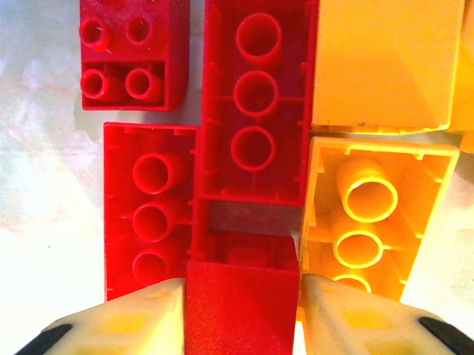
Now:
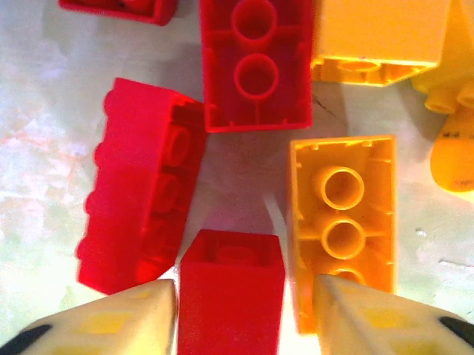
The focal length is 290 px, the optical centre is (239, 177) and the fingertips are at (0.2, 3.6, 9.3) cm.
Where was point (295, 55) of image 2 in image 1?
[295, 124]
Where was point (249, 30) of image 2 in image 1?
[250, 102]
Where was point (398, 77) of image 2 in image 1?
[412, 131]
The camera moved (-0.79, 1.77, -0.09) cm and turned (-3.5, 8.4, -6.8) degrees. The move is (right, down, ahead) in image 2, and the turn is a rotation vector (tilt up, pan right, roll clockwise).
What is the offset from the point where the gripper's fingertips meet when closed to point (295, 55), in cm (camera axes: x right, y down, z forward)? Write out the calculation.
In image 1: (295, 124)
Lens distortion: small
With the camera's turn undone = (295, 124) rotated by (3.5, -8.4, 6.8) degrees = (259, 111)
Shift in y = 111 - 55 = 56 px
Pixels from centre = 111 - 177 = -66 px
Depth = (focal length × move down - pixels from centre × move ahead) / shift = (290 × 1.77 - (-66) × (-0.09)) / 56 = (513.3 - 5.94) / 56 = 507.36 / 56 = 9.1 cm
Right of the camera = (x - centre x) × depth / focal length = (295 - 239) × 9.1 / 290 = 1.8 cm
Down from the camera = (y - centre y) × depth / focal length = (55 - 177) × 9.1 / 290 = -3.8 cm
From the fingertips = (right, down, depth) - fingertips = (1.8, -3.8, 9.1) - (0.2, 3.6, 9.3) = (1.6, -7.4, -0.2) cm
Between the fingers? no
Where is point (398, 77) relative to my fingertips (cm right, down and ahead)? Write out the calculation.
In image 1: (412, 131)
Lens distortion: small
With the camera's turn undone = (412, 131) rotated by (3.5, -8.4, 6.8) degrees = (365, 134)
Shift in y = 134 - 77 = 57 px
Pixels from centre = 134 - 177 = -43 px
Depth = (focal length × move down - pixels from centre × move ahead) / shift = (290 × 1.77 - (-43) × (-0.09)) / 57 = (513.3 - 3.87) / 57 = 509.43 / 57 = 8.9 cm
Right of the camera ≈ 5.0 cm
Down from the camera ≈ -3.2 cm
From the fingertips = (right, down, depth) - fingertips = (5.0, -3.2, 8.9) - (0.2, 3.6, 9.3) = (4.8, -6.8, -0.4) cm
Between the fingers? no
